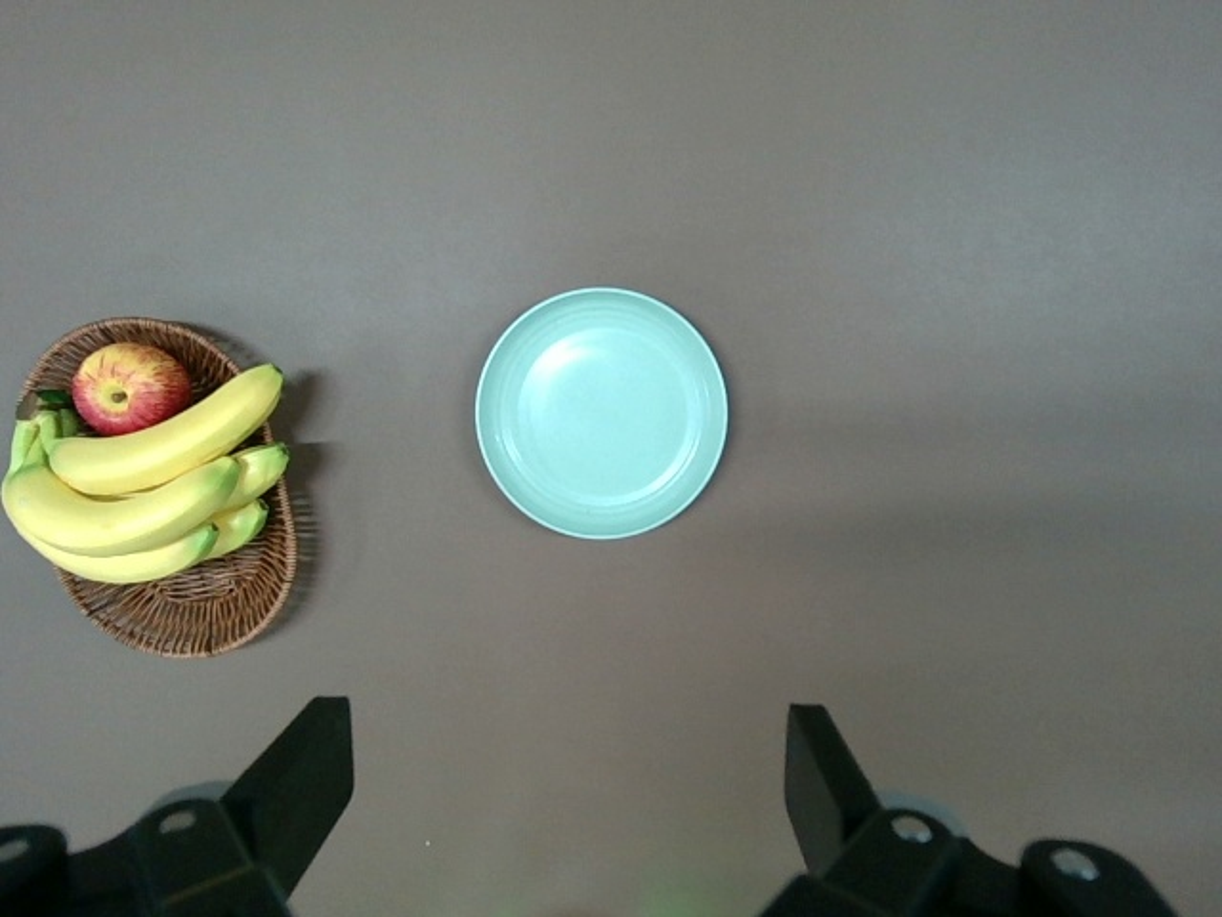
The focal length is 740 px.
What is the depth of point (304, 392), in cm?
60.8
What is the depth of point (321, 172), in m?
0.580
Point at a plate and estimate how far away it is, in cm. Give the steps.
Position in the image: (604, 411)
Endpoints: (476, 414), (728, 414)
Apparent size = 728 - 476 = 252 px
True size ~ 20.0 cm
Distance from the camera = focal length * true size / apparent size = 740 * 20.0 / 252 = 58.7 cm
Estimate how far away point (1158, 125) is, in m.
0.568
